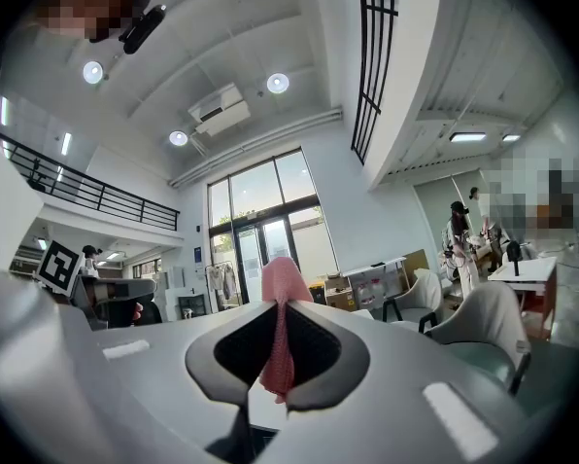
Find the distance between the surface at (415, 243) and the camera. Give it in centimeters. Tell me briefly.
I'd estimate 256 centimeters.
depth of the surface at (403, 159)
Give it in centimeters. Tell me briefly.
Around 232 centimeters.
Say the depth of the surface at (321, 296). Give it in centimeters. Tell me briefly.
Roughly 283 centimeters.
I'd like the distance from the camera to the surface at (189, 106). Give it in centimeters. Tell me briefly.
I'd say 258 centimeters.
Which object has the greater depth, the surface at (379, 222) or the surface at (255, 121)? Tell me briefly.
That's the surface at (255, 121).
Measure the surface at (403, 159) to the surface at (280, 121), straight line. Give it in centimeters. Tell me briefly.
Looks like 331 centimeters.
I want to know how far the surface at (280, 121) is from the camera. Give it in centimeters. Tell me briefly.
About 361 centimeters.
